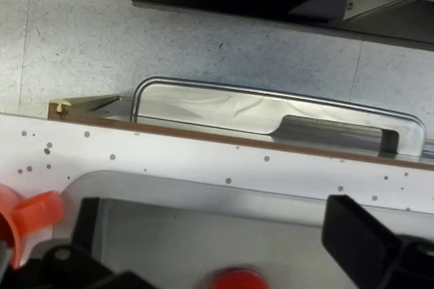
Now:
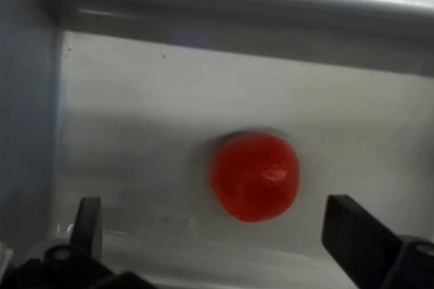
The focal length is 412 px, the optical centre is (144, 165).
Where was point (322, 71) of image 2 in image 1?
[285, 231]
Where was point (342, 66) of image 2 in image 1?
[298, 228]
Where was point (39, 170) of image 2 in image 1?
out of view
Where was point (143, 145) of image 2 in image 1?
[162, 279]
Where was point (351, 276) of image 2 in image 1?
on the gripper
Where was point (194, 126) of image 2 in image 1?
[198, 266]
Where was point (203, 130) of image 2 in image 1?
[204, 269]
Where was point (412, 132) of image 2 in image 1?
hidden
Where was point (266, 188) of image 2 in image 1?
out of view
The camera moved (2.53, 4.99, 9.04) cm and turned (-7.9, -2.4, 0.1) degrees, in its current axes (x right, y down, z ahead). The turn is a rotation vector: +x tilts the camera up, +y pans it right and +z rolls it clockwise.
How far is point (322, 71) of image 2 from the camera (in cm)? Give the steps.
In image 1: (285, 231)
Lens distortion: small
With the camera's turn undone = (285, 231) rotated by (7.9, 2.4, -0.1) degrees = (303, 174)
Shift in y = 174 - 71 = 103 px
Pixels from centre = 174 - 165 = 9 px
Depth = (focal length * move down - pixels from centre * move ahead) / shift = (412 * 4.99 - 9 * 9.04) / 103 = (2055.88 - 81.36) / 103 = 1974.52 / 103 = 19.2 cm
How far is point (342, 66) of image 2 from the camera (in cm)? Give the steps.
In image 1: (298, 228)
Lens distortion: small
With the camera's turn undone = (298, 228) rotated by (7.9, 2.4, -0.1) degrees = (316, 171)
Shift in y = 171 - 66 = 105 px
Pixels from centre = 171 - 165 = 6 px
Depth = (focal length * move down - pixels from centre * move ahead) / shift = (412 * 4.99 - 6 * 9.04) / 105 = (2055.88 - 54.24) / 105 = 2001.64 / 105 = 19.1 cm
